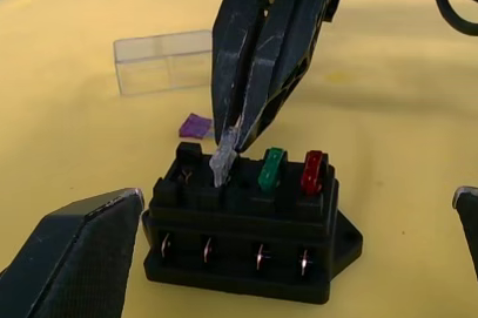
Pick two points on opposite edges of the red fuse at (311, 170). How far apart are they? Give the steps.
True size ≈ 1.6 cm
Edge pixels: (310, 195), (313, 151)
Apparent size = √((313 − 310)² + (195 − 151)²) = 44 px
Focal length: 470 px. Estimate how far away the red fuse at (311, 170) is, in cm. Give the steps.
Distance = focal length × true size / apparent size = 470 × 1.6 / 44 = 17.1 cm
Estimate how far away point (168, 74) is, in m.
0.31
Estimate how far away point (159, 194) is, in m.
0.17
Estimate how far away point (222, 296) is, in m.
0.17
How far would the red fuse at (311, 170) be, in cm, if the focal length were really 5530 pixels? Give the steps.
Distance = focal length × true size / apparent size = 5530 × 1.6 / 44 = 201.1 cm
